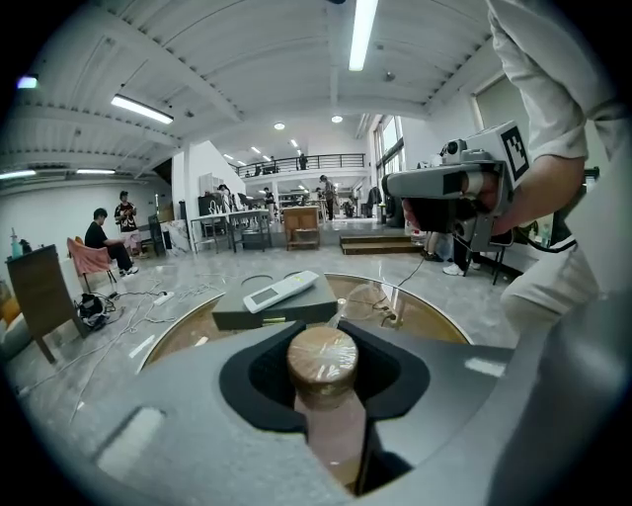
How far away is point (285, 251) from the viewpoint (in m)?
2.64

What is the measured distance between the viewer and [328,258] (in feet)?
7.07

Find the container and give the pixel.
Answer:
[321,361]

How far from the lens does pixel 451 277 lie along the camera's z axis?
126.0cm

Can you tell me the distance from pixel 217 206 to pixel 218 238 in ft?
2.43

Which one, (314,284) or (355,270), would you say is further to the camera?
(355,270)

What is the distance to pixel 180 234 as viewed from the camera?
9.092ft

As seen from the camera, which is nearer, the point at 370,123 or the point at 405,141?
the point at 405,141

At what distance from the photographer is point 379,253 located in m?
2.22

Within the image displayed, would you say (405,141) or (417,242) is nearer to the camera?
(417,242)

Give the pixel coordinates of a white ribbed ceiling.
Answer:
[247, 59]

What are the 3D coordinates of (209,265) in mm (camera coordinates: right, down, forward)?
(-1678, 213, 2032)

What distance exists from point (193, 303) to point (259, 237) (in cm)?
194.8

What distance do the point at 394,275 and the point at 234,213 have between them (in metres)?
2.78

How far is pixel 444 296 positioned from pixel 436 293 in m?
0.08

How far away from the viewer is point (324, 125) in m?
5.72

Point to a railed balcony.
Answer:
(295, 163)

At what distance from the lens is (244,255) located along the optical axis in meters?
2.49

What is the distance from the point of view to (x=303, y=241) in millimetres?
2736

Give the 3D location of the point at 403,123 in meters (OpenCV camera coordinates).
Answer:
(2.383, -3.571, 3.011)
